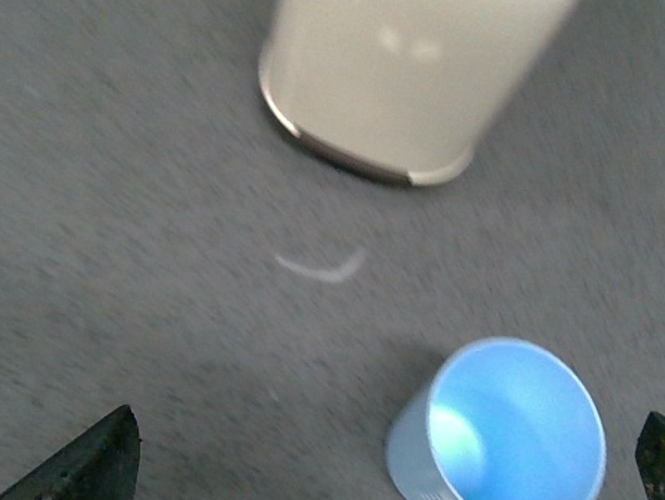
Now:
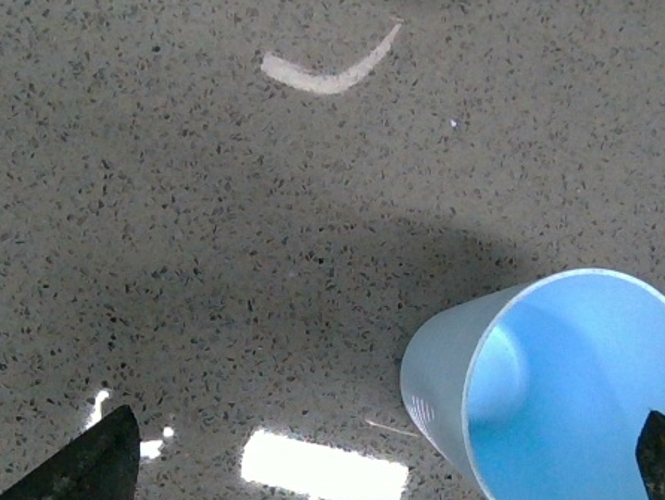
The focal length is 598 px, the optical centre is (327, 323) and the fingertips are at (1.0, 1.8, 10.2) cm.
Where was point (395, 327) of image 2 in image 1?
[382, 417]
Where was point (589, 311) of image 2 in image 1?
[510, 383]
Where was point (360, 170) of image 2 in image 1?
[355, 306]
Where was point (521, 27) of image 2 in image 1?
[462, 220]
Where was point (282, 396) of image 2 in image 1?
[296, 464]
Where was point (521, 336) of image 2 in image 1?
[472, 420]
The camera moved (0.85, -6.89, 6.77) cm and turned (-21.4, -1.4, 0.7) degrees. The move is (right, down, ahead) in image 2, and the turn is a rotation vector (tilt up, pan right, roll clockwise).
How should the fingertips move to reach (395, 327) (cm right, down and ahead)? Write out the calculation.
Same point in image 1: (382, 417)
Lens distortion: small
With the camera's turn undone = (382, 417) rotated by (21.4, 1.4, -0.7) degrees = (397, 190)
Disparity in y = 190 − 327 = -137 px
Pixels from centre = 190 − 323 = -133 px
Depth = (focal length × move down − pixels from centre × move ahead) ÷ disparity = (598 × (-6.89) − (-133) × 6.77) ÷ (-137) = (-4120.22 − (-900.41)) ÷ (-137) = -3219.81 ÷ (-137) = 23.5 cm
Right of the camera = (x − centre x) × depth ÷ focal length = (395 − 327) × 23.5 ÷ 598 = 2.7 cm
Down from the camera = (y − centre y) × depth ÷ focal length = (327 − 323) × 23.5 ÷ 598 = 0.2 cm
Offset = (right, down, depth) − fingertips = (2.7, 0.2, 23.5) − (1.0, 1.8, 10.2) = (1.7, -1.6, 13.3) cm
Between the fingers? no
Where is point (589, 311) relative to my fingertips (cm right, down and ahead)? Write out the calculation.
Same point in image 1: (510, 383)
Lens distortion: small
With the camera's turn undone = (510, 383) rotated by (21.4, 1.4, -0.7) degrees = (532, 152)
Disparity in y = 152 − 311 = -159 px
Pixels from centre = 152 − 323 = -171 px
Depth = (focal length × move down − pixels from centre × move ahead) ÷ disparity = (598 × (-6.89) − (-171) × 6.77) ÷ (-159) = (-4120.22 − (-1157.67)) ÷ (-159) = -2962.55 ÷ (-159) = 18.6 cm
Right of the camera = (x − centre x) × depth ÷ focal length = (589 − 327) × 18.6 ÷ 598 = 8.1 cm
Down from the camera = (y − centre y) × depth ÷ focal length = (311 − 323) × 18.6 ÷ 598 = -0.4 cm
Offset = (right, down, depth) − fingertips = (8.1, -0.4, 18.6) − (1.0, 1.8, 10.2) = (7.1, -2.2, 8.4) cm
Between the fingers? no
